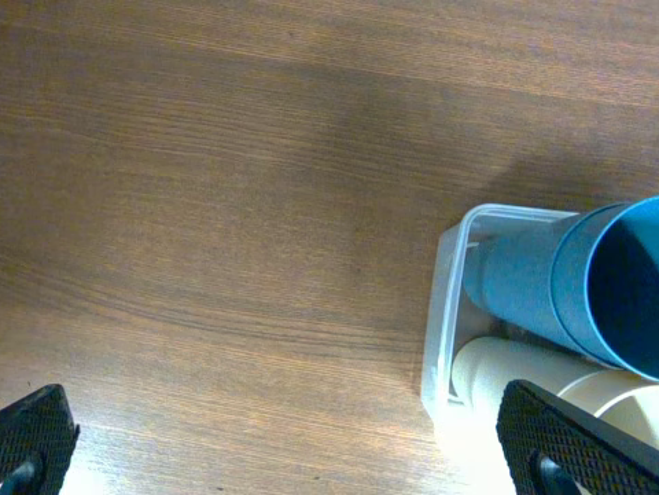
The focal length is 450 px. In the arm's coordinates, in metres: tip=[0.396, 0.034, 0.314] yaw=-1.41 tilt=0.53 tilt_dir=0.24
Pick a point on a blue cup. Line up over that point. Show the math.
Blue cup: pixel (608, 279)
Spot straight below the gripper: (306, 311)
Gap right in the image ≈ 0.202 m
Gap up in the image ≈ 0.029 m
Image right, in the arm's axes = (cos(yaw), sin(yaw)) = (cos(-1.41), sin(-1.41)) = (0.160, -0.987)
Image up, in the arm's axes = (-sin(yaw), cos(yaw)) = (0.987, 0.160)
Move = gap right × image right + gap up × image up = 0.202 × (0.160, -0.987) + 0.029 × (0.987, 0.160) = (0.061, -0.195) m
Goal = tip + move = (0.396, 0.034) + (0.061, -0.195) = (0.457, -0.161) m
Length of the move = √(0.061² + (-0.195)²) = 0.204 m
Lined up before moving (within 0.02 m)? 0.204 ≥ 0.02, so no
